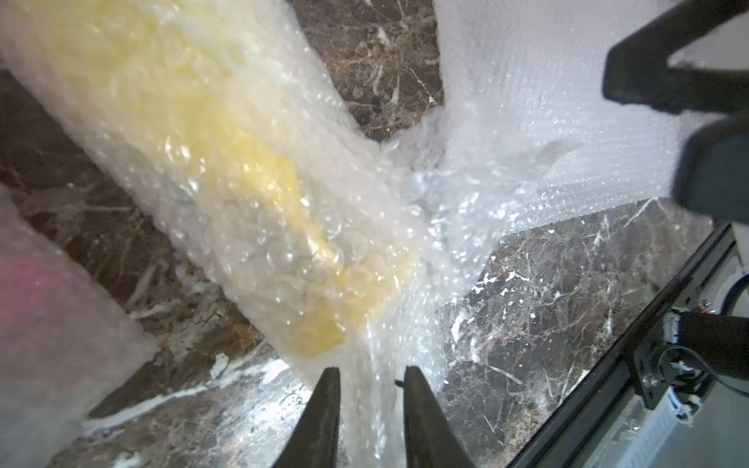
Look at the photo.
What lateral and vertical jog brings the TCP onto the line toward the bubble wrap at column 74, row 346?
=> The gripper is lined up with the bubble wrap at column 74, row 346 once it moves 9.6 centimetres to the left and 1.9 centimetres up.
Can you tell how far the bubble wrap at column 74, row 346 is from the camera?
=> The bubble wrap at column 74, row 346 is at a depth of 8.5 centimetres.
